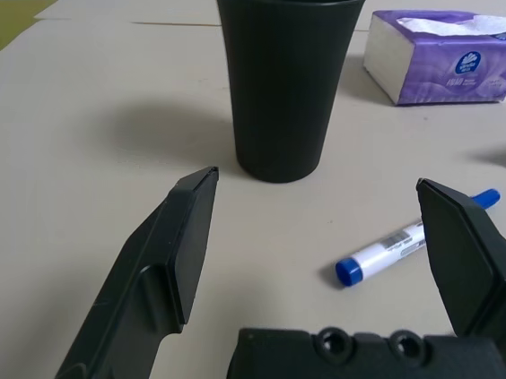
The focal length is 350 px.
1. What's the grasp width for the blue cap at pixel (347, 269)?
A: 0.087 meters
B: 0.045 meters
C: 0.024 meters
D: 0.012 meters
D
